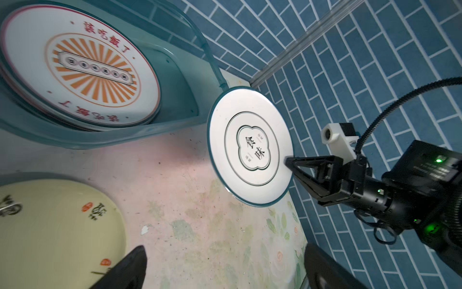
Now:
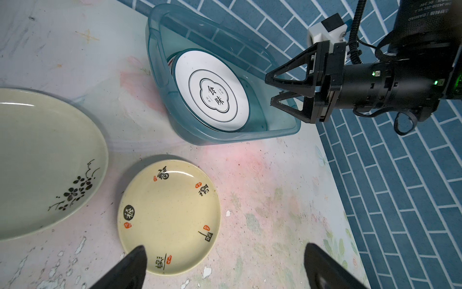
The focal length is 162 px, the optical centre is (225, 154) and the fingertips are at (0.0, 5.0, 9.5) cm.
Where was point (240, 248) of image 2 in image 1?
[165, 267]
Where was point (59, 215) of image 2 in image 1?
out of view
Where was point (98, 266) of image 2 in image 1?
out of view
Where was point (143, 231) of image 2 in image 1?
out of view
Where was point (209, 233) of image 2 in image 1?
[111, 269]
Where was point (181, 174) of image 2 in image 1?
[52, 198]
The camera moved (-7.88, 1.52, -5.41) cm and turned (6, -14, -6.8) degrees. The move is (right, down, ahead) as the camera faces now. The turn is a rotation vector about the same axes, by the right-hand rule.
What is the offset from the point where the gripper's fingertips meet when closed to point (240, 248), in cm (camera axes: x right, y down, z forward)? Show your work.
Same point in image 1: (165, 267)
Lens distortion: small
Corrected for the turn = (165, 267) rotated by (-6, 14, 6.8) degrees = (190, 279)
Disparity in x = 190 - 240 = -50 px
Pixels from centre = 190 - 225 = -35 px
Depth = (focal length * move right - pixels from centre * move ahead) / disparity = (162 * (-7.88) - (-35) * (-5.41)) / (-50) = (-1276.56 - 189.35) / (-50) = -1465.91 / (-50) = 29.3 cm
Right of the camera ~ 2.6 cm
Down from the camera ~ 15.8 cm
Offset = (right, down, depth) - fingertips = (2.6, 15.8, 29.3) - (0.0, 5.0, 9.5) = (2.6, 10.8, 19.8) cm
Between the fingers? no
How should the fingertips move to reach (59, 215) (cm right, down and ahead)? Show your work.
Same point in image 1: out of view, so can't triangulate
Depth ~ 17.3 cm
Right of the camera ~ -17.9 cm
Down from the camera ~ 6.0 cm
Offset = (right, down, depth) - fingertips = (-17.9, 6.0, 17.3) - (0.0, 5.0, 9.5) = (-17.9, 1.0, 7.8) cm
Between the fingers? no
